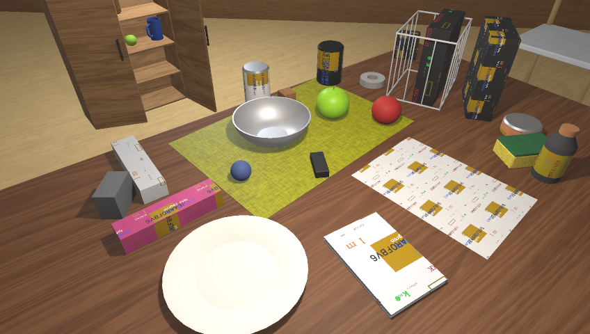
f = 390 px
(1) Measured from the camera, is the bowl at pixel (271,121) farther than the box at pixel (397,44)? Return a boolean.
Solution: false
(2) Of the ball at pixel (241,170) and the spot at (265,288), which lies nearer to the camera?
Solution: That's the spot at (265,288).
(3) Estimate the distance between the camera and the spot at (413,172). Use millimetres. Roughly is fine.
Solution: Roughly 817 millimeters from the viewpoint.
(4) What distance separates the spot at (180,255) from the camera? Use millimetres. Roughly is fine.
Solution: It's roughly 632 millimeters from the lens.
